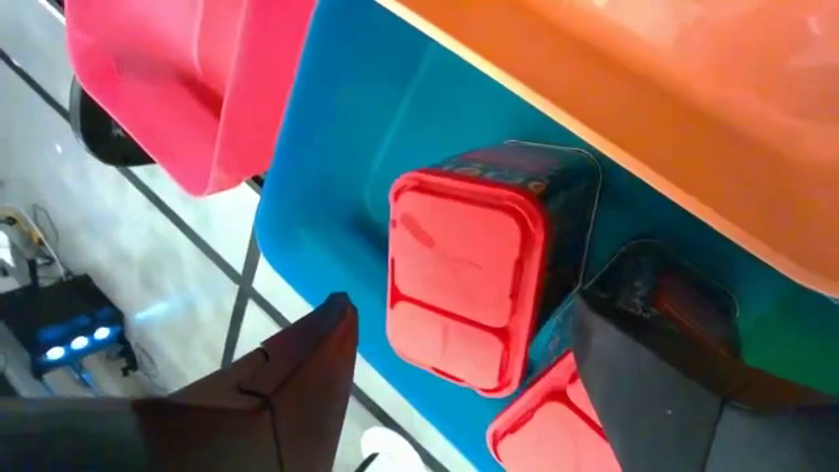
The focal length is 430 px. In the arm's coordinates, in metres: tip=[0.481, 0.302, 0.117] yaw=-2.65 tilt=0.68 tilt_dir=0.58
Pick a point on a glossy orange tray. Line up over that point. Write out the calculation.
Glossy orange tray: at (691, 84)
Where the gripper would land: (482, 299)
Gap right in the picture ≈ 0.027 m
Gap up in the picture ≈ 0.052 m
Picture right, in the arm's axes = (cos(yaw), sin(yaw)) = (cos(-2.65), sin(-2.65)) = (-0.882, -0.472)
Picture up, in the arm's axes = (-sin(yaw), cos(yaw)) = (0.472, -0.882)
Move = gap right · picture right + gap up · picture up = 0.027 · (-0.882, -0.472) + 0.052 · (0.472, -0.882) = (0.001, -0.059) m
Target = tip + move = (0.481, 0.302) + (0.001, -0.059) = (0.482, 0.243) m
Distance to move = √(0.001² + (-0.059)²) = 0.059 m
Lined up already (within 0.02 m)? 0.059 ≥ 0.02, so no
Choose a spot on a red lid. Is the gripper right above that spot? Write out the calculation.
Red lid: at (467, 222)
Where the gripper would land: (482, 299)
Gap right in the picture ≈ -0.006 m
Gap up in the picture ≈ 0.020 m
Picture right, in the arm's axes = (cos(yaw), sin(yaw)) = (cos(-2.65), sin(-2.65)) = (-0.882, -0.472)
Picture up, in the arm's axes = (-sin(yaw), cos(yaw)) = (0.472, -0.882)
Move = gap right · picture right + gap up · picture up = -0.006 · (-0.882, -0.472) + 0.020 · (0.472, -0.882) = (0.015, -0.015) m
Target = tip + move = (0.481, 0.302) + (0.015, -0.015) = (0.496, 0.287) m
Distance to move = √(0.015² + (-0.015)²) = 0.021 m
Lined up (within 0.02 m)? 0.021 ≥ 0.02, so no
